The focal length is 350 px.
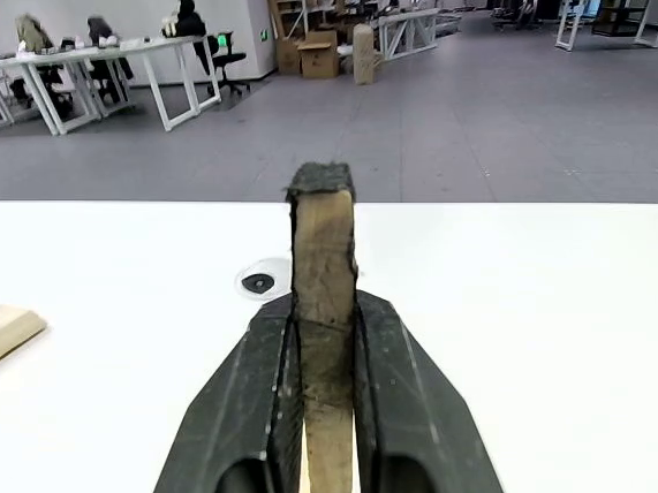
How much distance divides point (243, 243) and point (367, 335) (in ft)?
0.969

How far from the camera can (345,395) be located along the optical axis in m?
0.082

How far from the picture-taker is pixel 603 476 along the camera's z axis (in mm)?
154

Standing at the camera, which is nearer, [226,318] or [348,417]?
[348,417]

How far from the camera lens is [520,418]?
181mm

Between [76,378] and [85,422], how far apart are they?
4.0 cm

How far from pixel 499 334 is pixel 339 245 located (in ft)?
0.663

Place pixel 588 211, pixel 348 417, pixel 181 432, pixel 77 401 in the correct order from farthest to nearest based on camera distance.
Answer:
1. pixel 588 211
2. pixel 77 401
3. pixel 348 417
4. pixel 181 432

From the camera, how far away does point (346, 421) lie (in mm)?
85

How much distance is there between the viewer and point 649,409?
180 mm

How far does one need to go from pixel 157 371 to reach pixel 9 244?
0.302 m

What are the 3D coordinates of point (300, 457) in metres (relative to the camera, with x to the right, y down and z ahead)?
(-0.006, 0.046, 0.073)

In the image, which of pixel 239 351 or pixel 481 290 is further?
pixel 481 290

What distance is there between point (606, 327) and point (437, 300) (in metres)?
0.109

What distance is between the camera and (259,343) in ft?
0.233

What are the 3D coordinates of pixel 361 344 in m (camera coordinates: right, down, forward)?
(0.007, 0.021, 0.072)

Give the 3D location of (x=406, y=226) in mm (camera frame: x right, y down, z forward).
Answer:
(77, -20, 352)

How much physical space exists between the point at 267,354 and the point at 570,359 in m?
0.221

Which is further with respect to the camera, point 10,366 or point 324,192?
point 10,366

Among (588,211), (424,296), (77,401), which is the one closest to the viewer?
(77,401)

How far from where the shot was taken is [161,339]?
0.248 metres

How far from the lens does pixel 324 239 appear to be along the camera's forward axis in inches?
2.85

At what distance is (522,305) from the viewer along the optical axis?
9.85 inches
